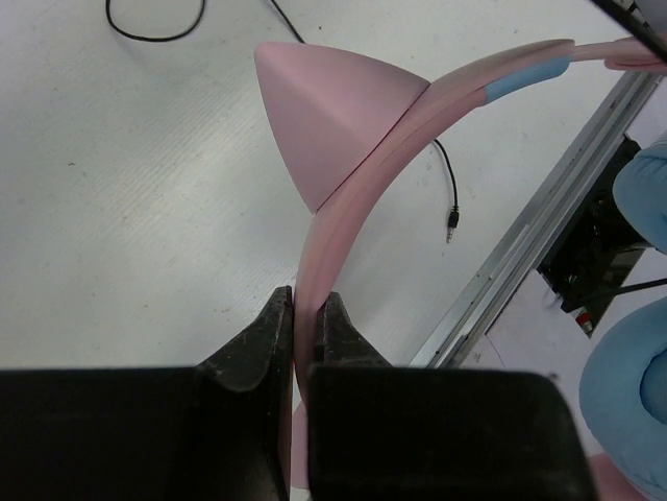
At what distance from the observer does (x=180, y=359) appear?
0.982ft

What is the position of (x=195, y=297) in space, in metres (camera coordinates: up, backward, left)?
(-0.032, -0.304, 0.097)

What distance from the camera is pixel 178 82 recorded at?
0.300 metres

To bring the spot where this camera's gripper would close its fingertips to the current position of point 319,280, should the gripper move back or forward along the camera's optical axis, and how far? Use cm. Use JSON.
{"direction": "back", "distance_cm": 3.1}

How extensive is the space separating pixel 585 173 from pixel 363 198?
440 mm

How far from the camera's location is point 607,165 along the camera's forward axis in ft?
1.490

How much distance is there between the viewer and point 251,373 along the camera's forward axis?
76 millimetres

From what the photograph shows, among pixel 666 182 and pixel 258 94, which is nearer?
pixel 666 182

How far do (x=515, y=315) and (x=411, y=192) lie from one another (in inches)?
6.62

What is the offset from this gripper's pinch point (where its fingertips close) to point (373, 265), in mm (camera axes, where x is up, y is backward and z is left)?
(7, -206, -47)

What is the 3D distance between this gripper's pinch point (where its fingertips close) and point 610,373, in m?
0.121

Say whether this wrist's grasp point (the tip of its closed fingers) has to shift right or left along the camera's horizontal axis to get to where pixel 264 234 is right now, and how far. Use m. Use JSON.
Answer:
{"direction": "left", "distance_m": 0.043}

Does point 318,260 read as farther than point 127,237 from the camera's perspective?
No

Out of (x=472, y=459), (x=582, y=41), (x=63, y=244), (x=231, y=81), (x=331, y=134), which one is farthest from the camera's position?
(x=582, y=41)

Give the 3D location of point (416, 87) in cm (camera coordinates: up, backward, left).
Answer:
(4.5, -10.9, -2.4)

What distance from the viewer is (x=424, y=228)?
374 mm

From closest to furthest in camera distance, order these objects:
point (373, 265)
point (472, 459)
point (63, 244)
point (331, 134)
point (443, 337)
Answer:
point (472, 459) → point (331, 134) → point (63, 244) → point (373, 265) → point (443, 337)

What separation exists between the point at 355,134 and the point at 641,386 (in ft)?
0.486

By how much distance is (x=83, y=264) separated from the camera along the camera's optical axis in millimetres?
278

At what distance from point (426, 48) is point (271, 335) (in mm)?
364

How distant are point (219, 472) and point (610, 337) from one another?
0.178 metres

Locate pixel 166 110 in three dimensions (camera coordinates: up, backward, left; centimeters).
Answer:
(10.5, -29.7, 11.6)

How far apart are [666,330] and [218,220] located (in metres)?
0.268

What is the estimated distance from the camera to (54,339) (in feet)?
0.890

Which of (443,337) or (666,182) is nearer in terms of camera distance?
(666,182)

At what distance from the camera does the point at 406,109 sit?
0.106 m

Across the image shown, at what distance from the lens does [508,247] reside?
16.10 inches
